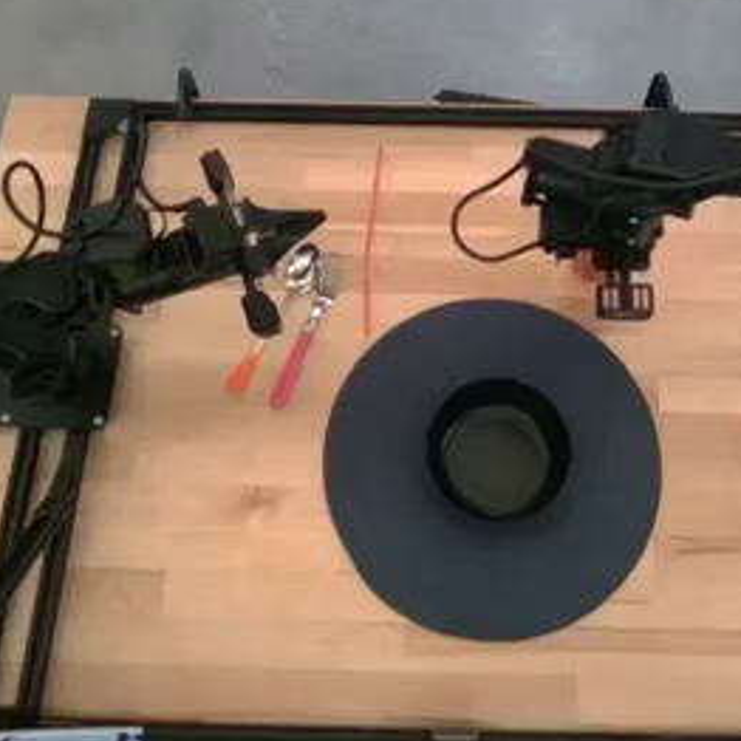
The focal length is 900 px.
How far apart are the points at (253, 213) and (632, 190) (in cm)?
35.7
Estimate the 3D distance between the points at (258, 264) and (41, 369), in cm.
26.5
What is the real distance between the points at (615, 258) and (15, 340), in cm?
60.6
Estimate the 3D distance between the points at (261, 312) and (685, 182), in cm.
39.9
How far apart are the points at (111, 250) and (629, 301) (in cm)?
48.0
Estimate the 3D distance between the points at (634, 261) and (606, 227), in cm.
7.0
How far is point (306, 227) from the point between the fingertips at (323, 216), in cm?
2.2
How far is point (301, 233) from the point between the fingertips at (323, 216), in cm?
3.0
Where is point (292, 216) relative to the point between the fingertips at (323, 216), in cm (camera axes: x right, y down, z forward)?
-2.9, 0.1, -1.2
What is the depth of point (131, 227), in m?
0.777
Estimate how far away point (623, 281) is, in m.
0.885
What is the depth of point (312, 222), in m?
0.882
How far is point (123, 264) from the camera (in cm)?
78.6
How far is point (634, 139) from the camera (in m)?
0.749
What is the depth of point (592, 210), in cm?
87.5
